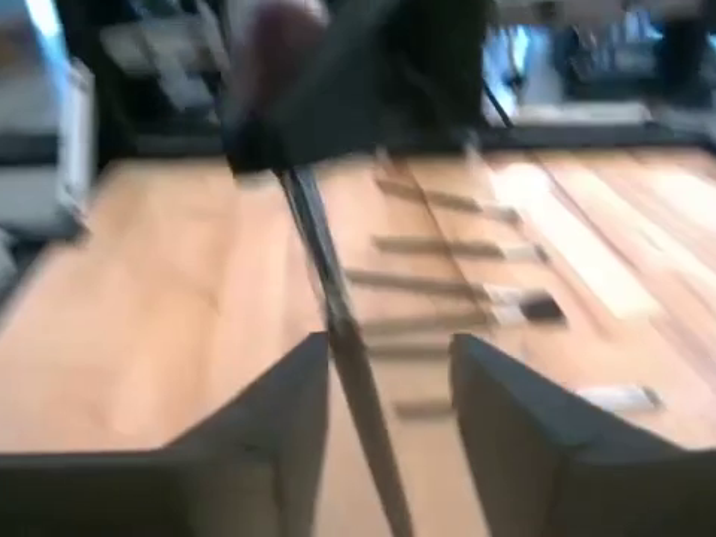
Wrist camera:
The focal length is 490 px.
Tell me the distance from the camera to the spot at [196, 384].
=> 28.2 cm.
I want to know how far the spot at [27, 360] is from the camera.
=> I'd estimate 29.3 cm.
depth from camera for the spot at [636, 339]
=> It's roughly 32.4 cm from the lens.
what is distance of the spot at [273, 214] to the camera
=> Its depth is about 45.2 cm.
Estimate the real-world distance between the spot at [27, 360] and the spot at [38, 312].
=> Roughly 4.9 cm in a straight line.
